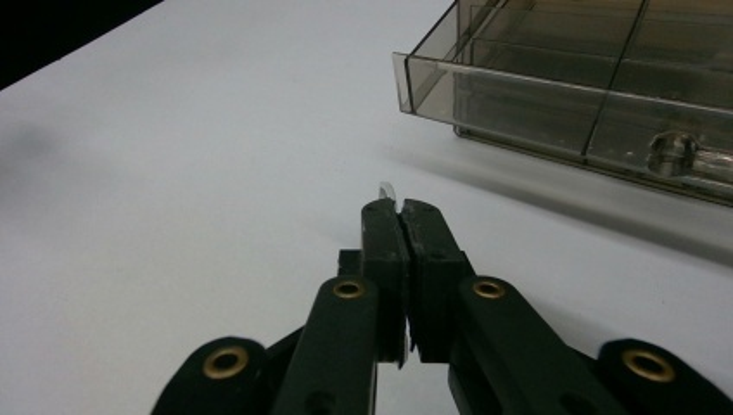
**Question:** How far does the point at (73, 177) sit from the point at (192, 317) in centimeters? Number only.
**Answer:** 19.4

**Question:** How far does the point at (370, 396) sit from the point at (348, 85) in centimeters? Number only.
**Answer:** 30.0

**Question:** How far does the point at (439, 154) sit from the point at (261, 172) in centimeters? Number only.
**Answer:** 12.5

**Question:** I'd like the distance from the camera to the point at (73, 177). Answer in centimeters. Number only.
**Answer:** 30.2

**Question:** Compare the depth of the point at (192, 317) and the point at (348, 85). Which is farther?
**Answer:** point at (348, 85)

